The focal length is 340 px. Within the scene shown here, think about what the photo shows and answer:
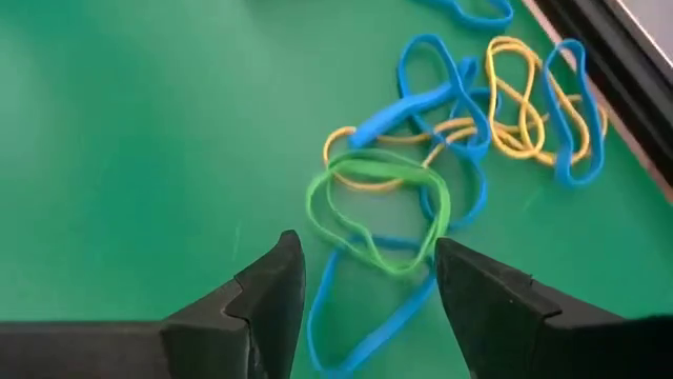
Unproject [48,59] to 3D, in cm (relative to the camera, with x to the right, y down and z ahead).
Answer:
(-17.2, -7.6, 19.9)

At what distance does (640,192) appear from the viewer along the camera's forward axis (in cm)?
16.7

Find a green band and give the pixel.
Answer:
[380, 211]

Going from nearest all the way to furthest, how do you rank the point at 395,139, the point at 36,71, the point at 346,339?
the point at 346,339 → the point at 395,139 → the point at 36,71

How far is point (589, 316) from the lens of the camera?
6.0cm

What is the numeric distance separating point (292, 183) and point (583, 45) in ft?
0.568

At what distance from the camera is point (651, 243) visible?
16.1 centimetres

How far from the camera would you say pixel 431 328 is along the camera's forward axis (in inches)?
6.05

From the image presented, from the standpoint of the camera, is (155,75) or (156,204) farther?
(155,75)

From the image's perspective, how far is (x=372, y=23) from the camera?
19.9 centimetres

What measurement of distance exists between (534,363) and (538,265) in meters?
0.113

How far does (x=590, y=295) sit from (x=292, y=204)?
0.145 m

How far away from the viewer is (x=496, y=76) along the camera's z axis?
186 mm

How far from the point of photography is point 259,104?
0.614 ft

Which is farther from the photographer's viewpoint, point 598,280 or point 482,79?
point 482,79

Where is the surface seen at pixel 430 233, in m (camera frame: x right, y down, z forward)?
(0.039, 0.019, 0.150)

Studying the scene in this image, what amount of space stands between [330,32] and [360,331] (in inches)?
6.38

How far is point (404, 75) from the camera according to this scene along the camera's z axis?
0.184 meters
